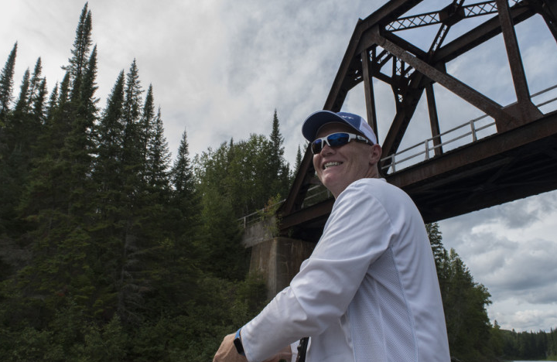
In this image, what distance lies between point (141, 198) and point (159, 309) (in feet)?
18.2

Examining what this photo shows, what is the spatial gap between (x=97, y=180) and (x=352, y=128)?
20.3m

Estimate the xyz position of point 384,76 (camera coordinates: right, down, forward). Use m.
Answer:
(5.21, -5.10, 19.49)

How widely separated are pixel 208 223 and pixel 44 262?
15219mm

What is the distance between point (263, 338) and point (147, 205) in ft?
64.6

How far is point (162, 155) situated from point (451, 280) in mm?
43604

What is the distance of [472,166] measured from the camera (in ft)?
44.5

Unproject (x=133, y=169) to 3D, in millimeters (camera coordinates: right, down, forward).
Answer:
(-7743, -641, 20887)

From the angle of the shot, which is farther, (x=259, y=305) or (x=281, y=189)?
(x=281, y=189)

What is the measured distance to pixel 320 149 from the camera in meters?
2.31

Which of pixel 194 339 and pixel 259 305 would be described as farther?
pixel 259 305

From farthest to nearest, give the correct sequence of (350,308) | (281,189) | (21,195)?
(281,189) → (21,195) → (350,308)

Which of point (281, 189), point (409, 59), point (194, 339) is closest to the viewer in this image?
point (409, 59)

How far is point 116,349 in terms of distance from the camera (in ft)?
49.9

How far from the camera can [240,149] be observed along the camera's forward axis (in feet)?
190

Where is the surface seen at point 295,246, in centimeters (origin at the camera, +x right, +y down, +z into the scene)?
(103, 390, 2356)

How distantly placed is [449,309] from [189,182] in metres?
38.1

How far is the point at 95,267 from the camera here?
17.9m

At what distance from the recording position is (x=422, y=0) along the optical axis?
16.3 meters

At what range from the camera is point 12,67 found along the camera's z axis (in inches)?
2980

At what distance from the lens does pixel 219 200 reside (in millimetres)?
45124

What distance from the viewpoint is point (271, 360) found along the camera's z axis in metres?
2.11
